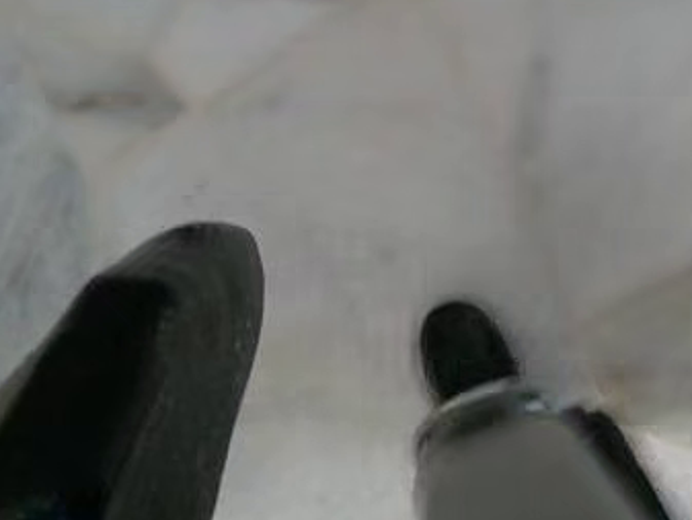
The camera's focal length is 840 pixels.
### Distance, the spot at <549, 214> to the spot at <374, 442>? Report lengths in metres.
Best guess: 0.228 m.

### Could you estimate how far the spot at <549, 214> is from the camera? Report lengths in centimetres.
64.7 cm, roughly.

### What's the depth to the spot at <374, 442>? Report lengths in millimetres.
Maybe 670 mm.

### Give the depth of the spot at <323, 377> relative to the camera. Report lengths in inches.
Somewhere near 26.7 in.

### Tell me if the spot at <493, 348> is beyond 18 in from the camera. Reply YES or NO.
YES

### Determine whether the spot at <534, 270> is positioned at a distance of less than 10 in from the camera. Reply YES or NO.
NO

